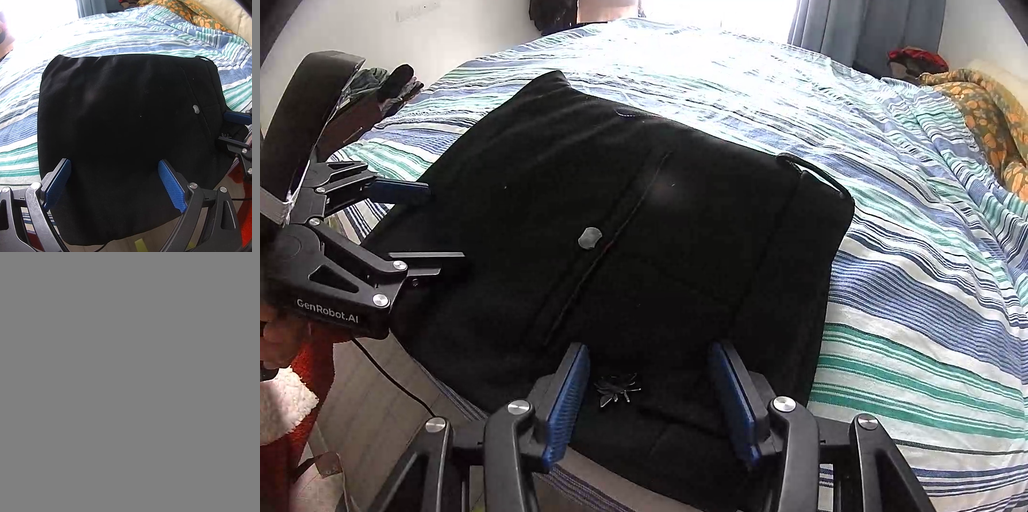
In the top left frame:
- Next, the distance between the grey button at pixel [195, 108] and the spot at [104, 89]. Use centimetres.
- The grey button at pixel [195, 108] and the spot at [104, 89] are 13.2 centimetres apart.
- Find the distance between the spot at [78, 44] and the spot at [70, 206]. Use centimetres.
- A straight line from the spot at [78, 44] to the spot at [70, 206] would be 51.9 centimetres long.
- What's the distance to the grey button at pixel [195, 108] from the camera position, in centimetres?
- Measured from the camera, the grey button at pixel [195, 108] is 15.1 centimetres away.
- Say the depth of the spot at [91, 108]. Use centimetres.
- In camera coordinates, the spot at [91, 108] has a depth of 13.9 centimetres.
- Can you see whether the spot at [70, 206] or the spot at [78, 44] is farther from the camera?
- Between the spot at [70, 206] and the spot at [78, 44], the greater distance from the camera belongs to the spot at [78, 44].
